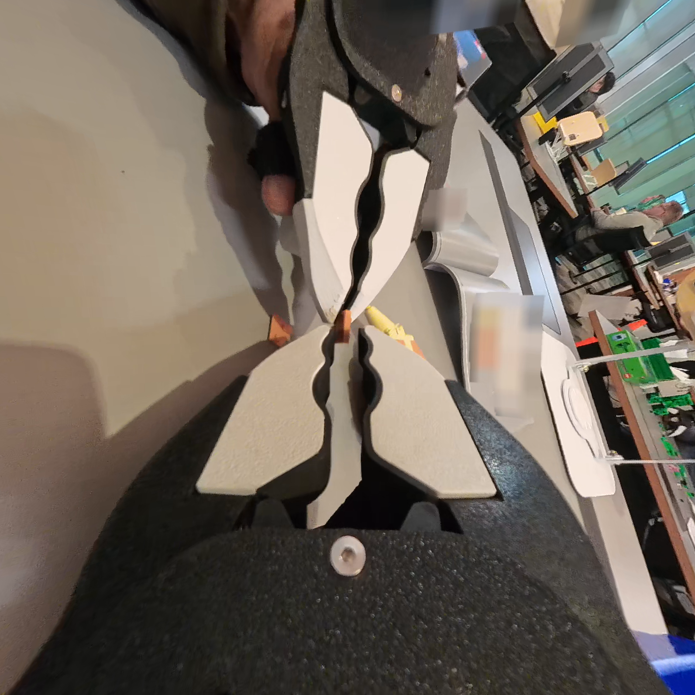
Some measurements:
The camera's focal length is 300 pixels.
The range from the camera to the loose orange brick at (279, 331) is 0.174 m.
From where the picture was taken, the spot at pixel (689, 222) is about 4.602 m away.
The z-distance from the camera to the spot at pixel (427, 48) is 0.134 m.
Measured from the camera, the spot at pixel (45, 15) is 0.151 m away.
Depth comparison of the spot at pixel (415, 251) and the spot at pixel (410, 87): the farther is the spot at pixel (415, 251).
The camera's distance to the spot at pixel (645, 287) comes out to 3.272 m.
